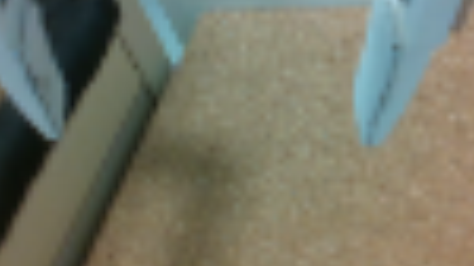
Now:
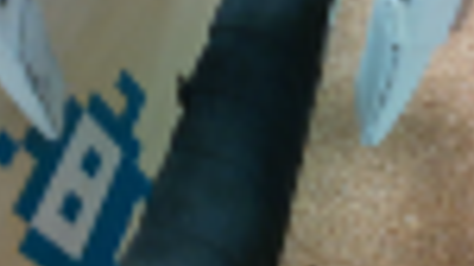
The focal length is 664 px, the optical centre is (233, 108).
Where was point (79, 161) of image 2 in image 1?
out of view
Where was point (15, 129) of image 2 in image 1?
out of view
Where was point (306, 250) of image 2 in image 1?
[110, 240]
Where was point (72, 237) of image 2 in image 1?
out of view
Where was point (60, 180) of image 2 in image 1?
out of view
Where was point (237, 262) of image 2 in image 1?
out of view
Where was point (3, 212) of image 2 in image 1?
out of view
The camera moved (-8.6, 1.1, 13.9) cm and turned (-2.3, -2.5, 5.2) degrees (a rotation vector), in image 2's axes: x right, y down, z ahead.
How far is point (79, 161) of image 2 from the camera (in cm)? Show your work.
Match in image 1: out of view, so can't triangulate
Depth by eye: about 20.8 cm
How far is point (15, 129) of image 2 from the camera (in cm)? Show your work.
Match in image 1: out of view, so can't triangulate
Depth by eye: about 18.5 cm
